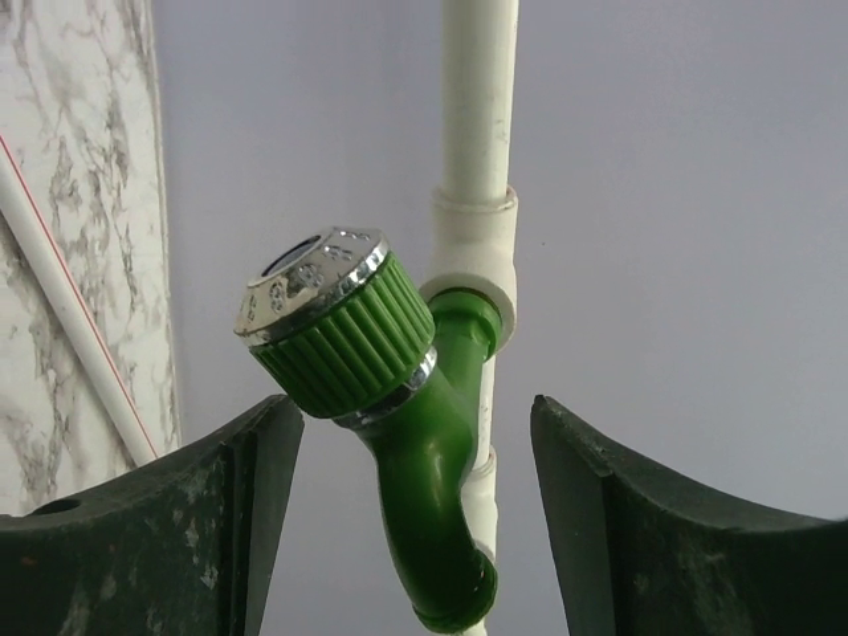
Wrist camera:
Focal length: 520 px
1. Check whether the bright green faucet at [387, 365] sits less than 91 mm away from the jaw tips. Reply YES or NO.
YES
